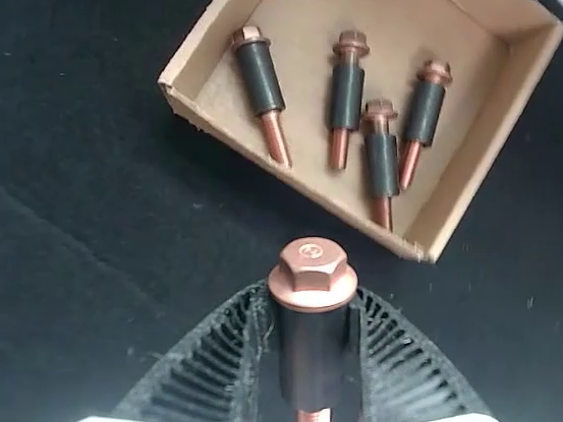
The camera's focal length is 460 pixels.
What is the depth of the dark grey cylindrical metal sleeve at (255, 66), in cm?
24.6
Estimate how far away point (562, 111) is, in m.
0.314
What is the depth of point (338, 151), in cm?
27.3
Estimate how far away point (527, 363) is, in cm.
29.5
